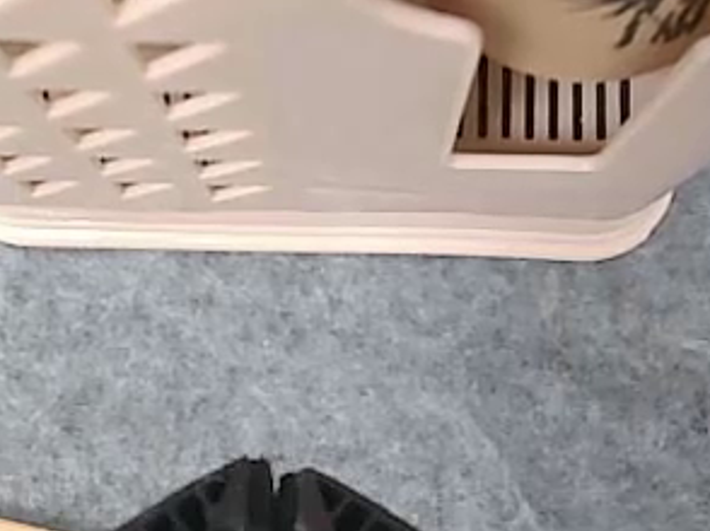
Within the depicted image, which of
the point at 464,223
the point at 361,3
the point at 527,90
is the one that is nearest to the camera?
the point at 361,3

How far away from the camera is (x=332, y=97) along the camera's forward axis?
0.440 ft

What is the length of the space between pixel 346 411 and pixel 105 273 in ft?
0.180

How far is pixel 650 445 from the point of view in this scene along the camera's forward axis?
207mm

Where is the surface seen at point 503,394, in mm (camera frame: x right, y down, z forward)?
(29, 25, 209)

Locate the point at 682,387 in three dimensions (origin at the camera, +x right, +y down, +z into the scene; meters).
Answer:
(0.063, 0.024, 0.209)

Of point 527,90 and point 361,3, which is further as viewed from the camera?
point 527,90

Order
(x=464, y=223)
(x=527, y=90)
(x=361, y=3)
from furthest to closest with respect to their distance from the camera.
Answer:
(x=464, y=223), (x=527, y=90), (x=361, y=3)

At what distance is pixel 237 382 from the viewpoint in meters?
0.210

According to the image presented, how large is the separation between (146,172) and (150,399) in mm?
55

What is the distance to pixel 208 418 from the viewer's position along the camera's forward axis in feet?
0.686

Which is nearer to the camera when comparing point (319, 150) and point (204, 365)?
point (319, 150)

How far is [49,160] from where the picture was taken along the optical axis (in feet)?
0.551

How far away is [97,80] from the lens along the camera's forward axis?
0.434 feet

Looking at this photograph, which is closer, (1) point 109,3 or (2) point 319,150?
(1) point 109,3

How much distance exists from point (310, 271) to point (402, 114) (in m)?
0.079

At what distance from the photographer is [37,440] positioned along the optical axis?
0.684 ft

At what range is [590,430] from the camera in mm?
207

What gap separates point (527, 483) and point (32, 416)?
0.096 meters

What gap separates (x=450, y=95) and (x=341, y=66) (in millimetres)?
16

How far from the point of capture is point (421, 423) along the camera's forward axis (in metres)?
0.208

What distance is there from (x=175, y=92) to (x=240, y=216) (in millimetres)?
64

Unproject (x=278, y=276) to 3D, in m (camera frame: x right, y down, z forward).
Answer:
(-0.015, 0.002, 0.214)
